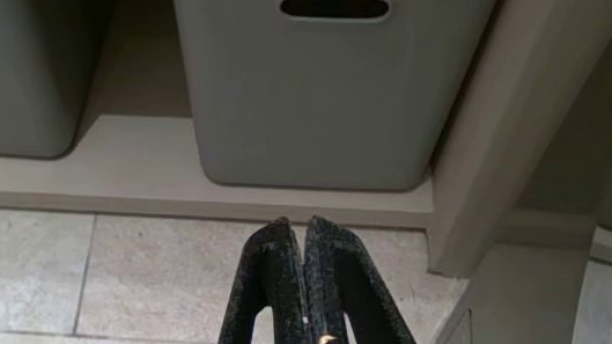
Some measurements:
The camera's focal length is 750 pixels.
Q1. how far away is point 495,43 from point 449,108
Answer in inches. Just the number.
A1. 3.5

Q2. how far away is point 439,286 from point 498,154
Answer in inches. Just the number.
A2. 8.1

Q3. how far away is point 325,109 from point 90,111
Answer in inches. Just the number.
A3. 11.3

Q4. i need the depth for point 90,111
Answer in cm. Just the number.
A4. 80.7

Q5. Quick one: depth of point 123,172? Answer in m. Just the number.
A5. 0.771

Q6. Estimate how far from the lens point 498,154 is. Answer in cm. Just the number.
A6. 60.3

